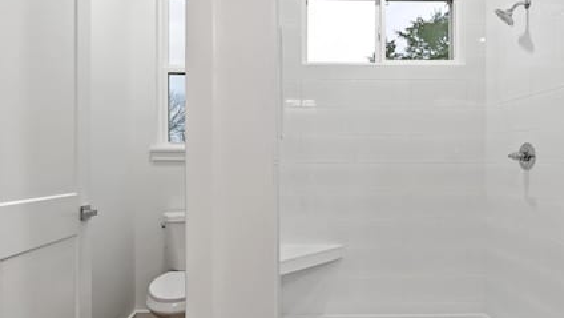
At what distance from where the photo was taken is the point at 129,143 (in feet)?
9.49

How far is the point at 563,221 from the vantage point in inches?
69.6

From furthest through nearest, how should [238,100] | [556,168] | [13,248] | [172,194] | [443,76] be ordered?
[172,194] > [443,76] > [556,168] > [13,248] > [238,100]

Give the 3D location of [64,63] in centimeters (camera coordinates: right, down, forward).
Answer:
(-85, -37, 171)

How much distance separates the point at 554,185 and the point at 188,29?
67.7 inches

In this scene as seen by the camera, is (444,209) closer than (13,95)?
No

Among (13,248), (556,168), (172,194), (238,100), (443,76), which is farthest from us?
(172,194)

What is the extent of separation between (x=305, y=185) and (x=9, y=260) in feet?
4.90

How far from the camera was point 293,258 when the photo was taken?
220cm

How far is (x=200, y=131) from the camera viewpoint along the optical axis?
901 mm

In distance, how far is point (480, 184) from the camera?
8.15 ft

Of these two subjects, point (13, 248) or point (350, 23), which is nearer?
point (13, 248)

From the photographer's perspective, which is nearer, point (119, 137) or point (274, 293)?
point (274, 293)

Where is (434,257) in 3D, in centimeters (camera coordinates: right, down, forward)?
(89, 58, 248)

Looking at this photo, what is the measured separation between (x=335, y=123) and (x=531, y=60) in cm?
103

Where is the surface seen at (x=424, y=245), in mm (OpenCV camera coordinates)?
(837, 505, 2481)

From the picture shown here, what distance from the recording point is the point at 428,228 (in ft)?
8.15

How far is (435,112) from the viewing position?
8.12ft

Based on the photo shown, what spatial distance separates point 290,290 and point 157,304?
73 cm

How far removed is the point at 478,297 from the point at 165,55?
2.55 m

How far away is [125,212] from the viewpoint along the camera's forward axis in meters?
2.80

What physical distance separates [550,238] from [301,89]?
146cm

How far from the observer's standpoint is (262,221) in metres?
0.90
